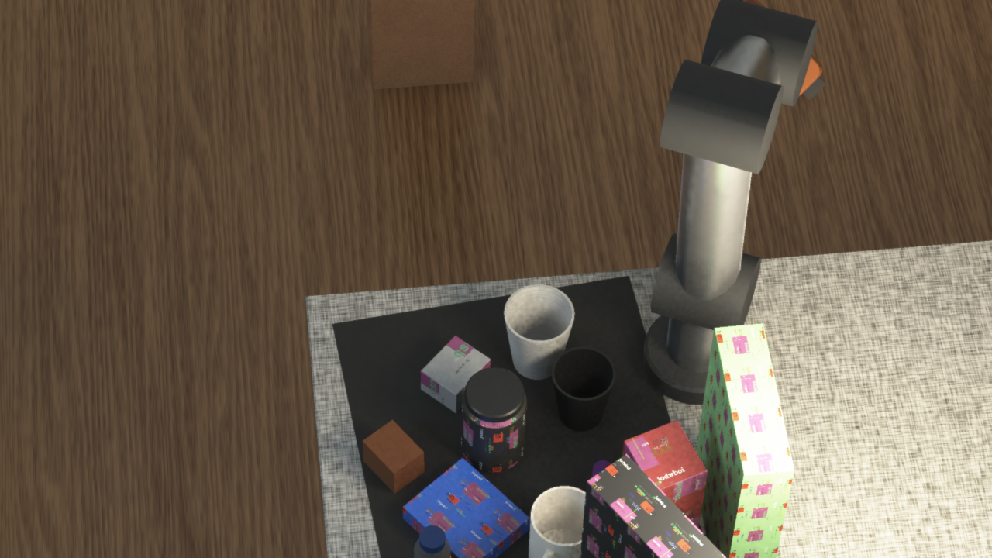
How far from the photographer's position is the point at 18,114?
464.5 centimetres

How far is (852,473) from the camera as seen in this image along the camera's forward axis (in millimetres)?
3298

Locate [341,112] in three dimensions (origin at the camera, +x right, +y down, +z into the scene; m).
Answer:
(-0.263, -0.283, 4.658)

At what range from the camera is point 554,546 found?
10.264 ft

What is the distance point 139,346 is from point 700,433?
1.422 metres

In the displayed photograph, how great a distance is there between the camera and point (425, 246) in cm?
450.3

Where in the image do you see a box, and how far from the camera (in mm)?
[743,446], 2956 mm

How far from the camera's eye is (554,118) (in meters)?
4.659

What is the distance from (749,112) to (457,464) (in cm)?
64.5

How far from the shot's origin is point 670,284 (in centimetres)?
320.5

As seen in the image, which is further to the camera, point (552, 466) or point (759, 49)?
point (552, 466)

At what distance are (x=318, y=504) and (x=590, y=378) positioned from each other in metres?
1.006

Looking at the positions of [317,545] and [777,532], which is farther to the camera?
[317,545]

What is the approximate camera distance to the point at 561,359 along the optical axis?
10.771ft

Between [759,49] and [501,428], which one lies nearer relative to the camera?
[759,49]

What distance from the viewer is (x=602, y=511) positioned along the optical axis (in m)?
2.941

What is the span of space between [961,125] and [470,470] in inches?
66.99

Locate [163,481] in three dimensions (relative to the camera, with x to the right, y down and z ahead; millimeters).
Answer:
(-514, 314, 4242)
